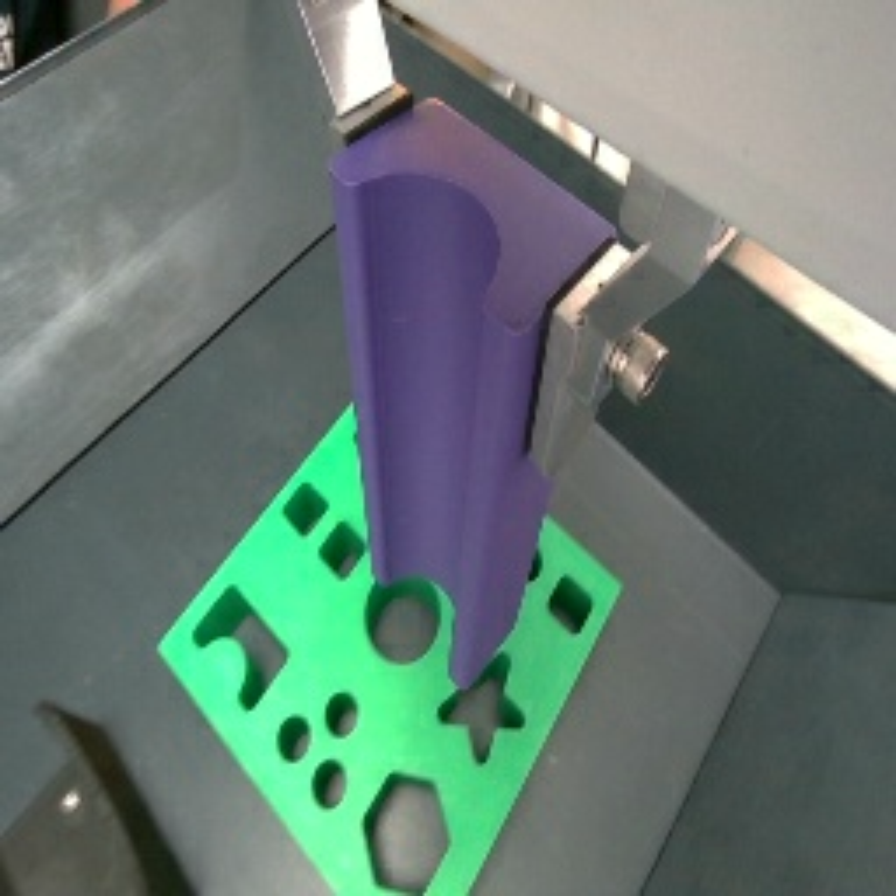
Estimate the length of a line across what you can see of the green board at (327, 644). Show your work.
Actual size ≈ 24.0 cm
Opposite edges: (210, 582), (537, 756)
Size in pixels = √((537 − 210)² + (756 − 582)²) = 370 px
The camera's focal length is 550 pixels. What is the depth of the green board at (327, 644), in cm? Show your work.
Distance from the camera = focal length × actual size ÷ size in pixels = 550 × 24.0 ÷ 370 = 35.7 cm
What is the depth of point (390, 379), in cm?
17.9
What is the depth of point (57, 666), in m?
0.410
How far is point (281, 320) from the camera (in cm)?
53.8
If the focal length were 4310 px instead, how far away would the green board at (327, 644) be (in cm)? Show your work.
Distance from the camera = focal length × actual size ÷ size in pixels = 4310 × 24.0 ÷ 370 = 279.6 cm
